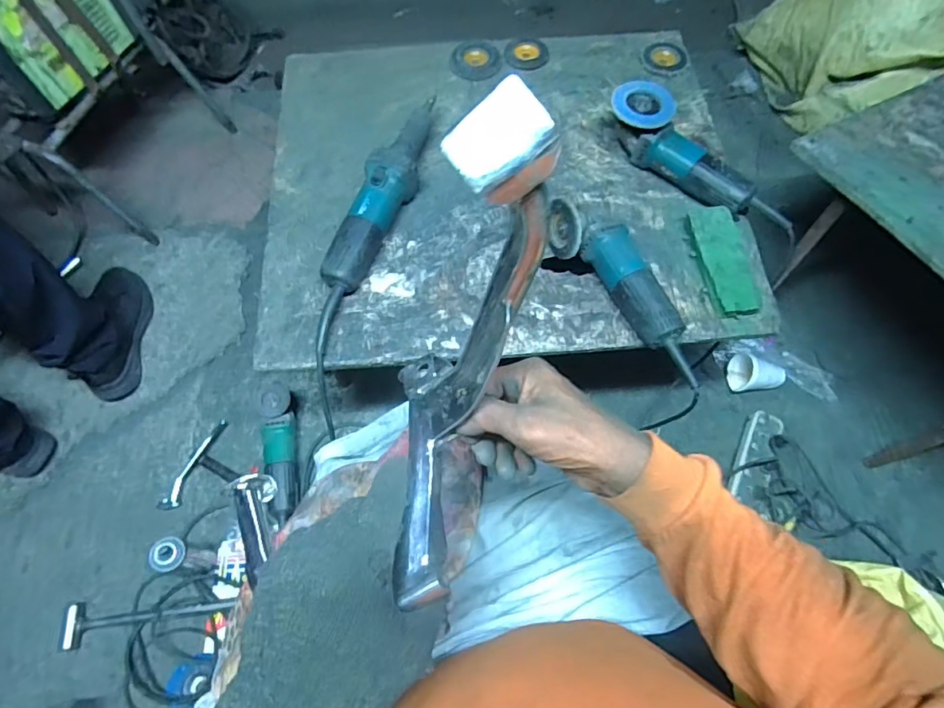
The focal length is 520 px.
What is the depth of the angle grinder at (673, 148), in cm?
81.4
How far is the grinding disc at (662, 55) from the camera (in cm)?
96.1
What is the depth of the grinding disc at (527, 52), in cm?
97.5
